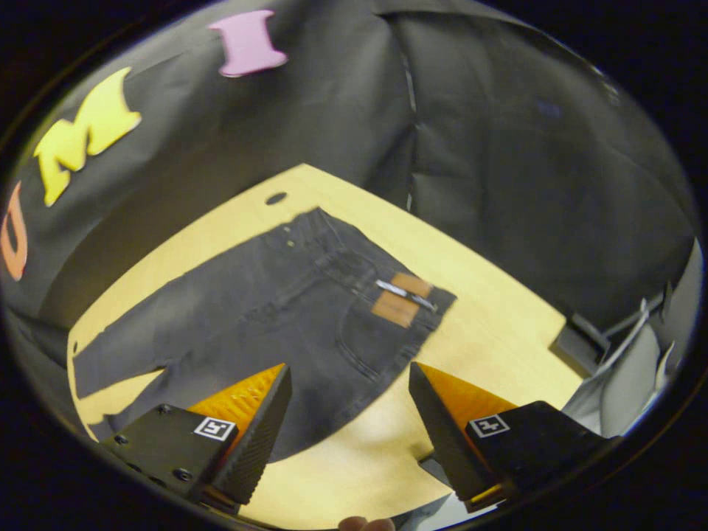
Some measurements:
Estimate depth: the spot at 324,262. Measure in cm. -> 29.1 cm
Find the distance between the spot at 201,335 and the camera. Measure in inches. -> 9.6 in
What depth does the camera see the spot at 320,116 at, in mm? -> 551 mm
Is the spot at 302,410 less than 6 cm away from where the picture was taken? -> no
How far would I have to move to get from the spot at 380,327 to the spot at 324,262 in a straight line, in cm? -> 12.3 cm
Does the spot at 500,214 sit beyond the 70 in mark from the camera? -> no
